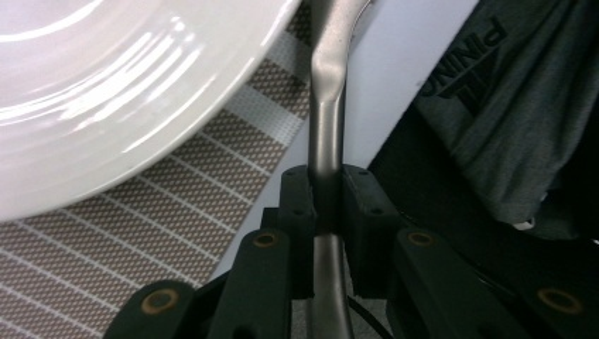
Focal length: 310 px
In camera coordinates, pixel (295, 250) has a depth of 7 cm.
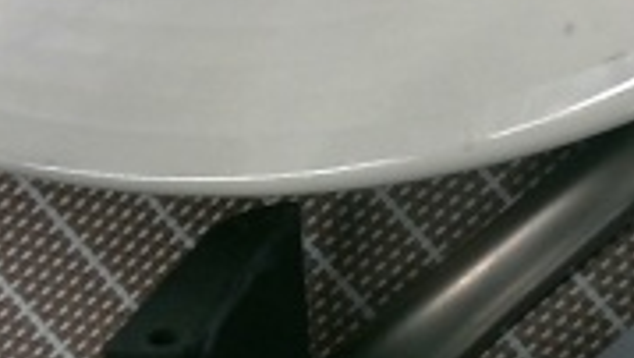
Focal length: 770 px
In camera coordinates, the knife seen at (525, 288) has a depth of 10 cm.
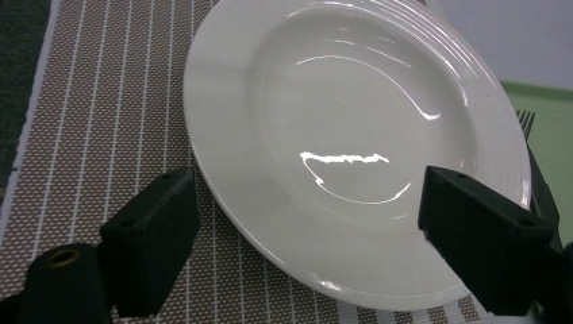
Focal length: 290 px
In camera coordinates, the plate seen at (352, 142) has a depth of 19 cm.
